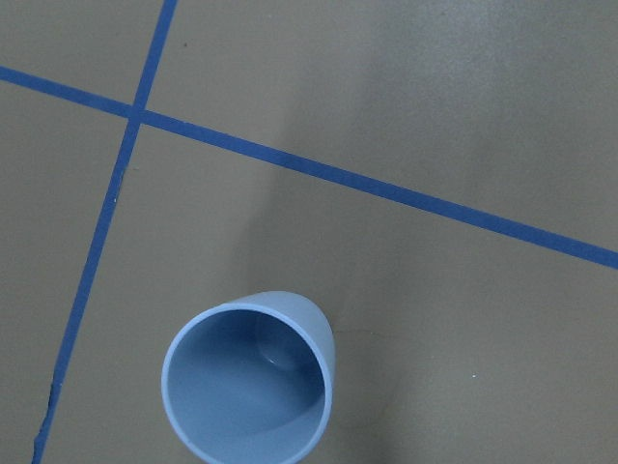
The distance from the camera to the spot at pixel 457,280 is eleven inches.
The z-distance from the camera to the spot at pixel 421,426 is twelve inches.
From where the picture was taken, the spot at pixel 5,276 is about thirteen inches away.
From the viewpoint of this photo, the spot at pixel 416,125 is eleven inches away.
